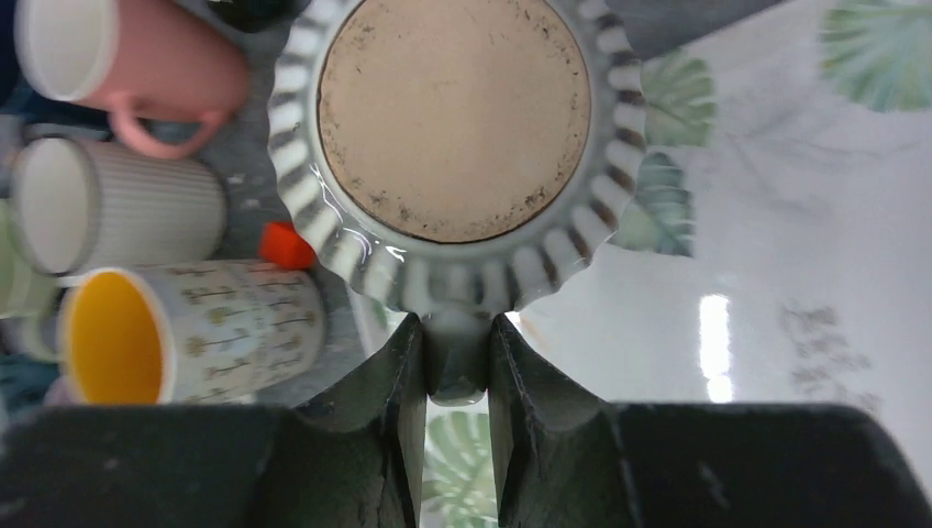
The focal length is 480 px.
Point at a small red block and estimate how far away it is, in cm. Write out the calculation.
Pixel: (285, 244)
Endpoints: (287, 221), (287, 270)
Apparent size = 270 − 221 = 49 px
Physical size ≈ 3.2 cm
Depth = focal length × physical size / apparent size = 480 × 3.2 / 49 = 31.3 cm
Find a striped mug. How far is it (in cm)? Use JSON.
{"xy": [454, 120], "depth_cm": 10.3}
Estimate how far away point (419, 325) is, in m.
0.12
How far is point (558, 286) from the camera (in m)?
0.12
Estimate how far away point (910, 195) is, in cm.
20.2
